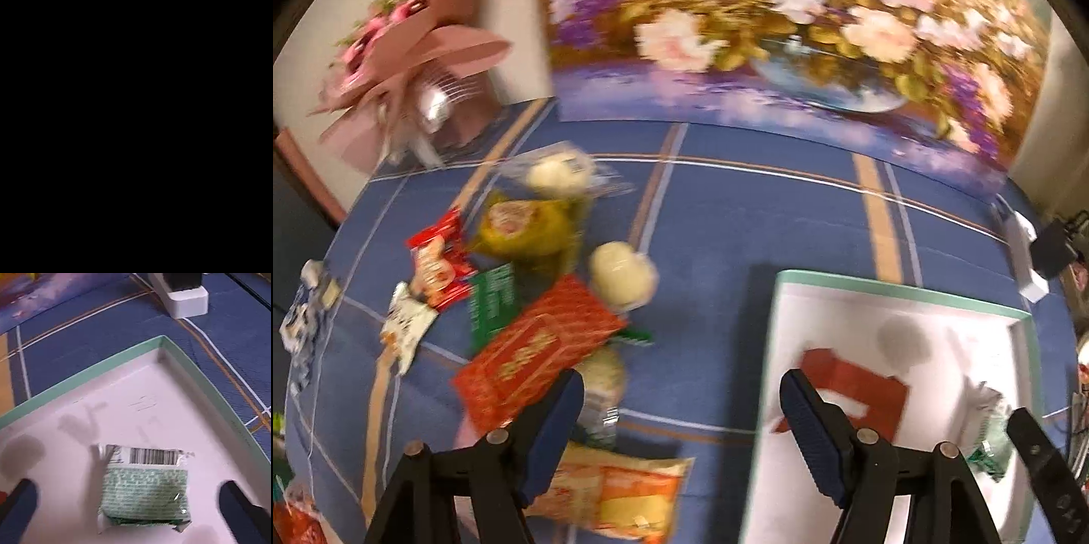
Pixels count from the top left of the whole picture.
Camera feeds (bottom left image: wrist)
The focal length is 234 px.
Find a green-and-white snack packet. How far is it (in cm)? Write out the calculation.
Position in the image: (144, 489)
Edges: (102, 484), (186, 490)
Apparent size = √((186 − 102)² + (490 − 484)²) = 84 px
Real size ≈ 5.6 cm
Distance = focal length × real size ÷ apparent size = 234 × 5.6 ÷ 84 = 15.6 cm
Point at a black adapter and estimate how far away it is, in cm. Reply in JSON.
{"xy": [180, 276], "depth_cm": 22.3}
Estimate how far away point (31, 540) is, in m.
0.166
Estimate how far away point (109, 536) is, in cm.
16.0
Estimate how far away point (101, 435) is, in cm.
20.2
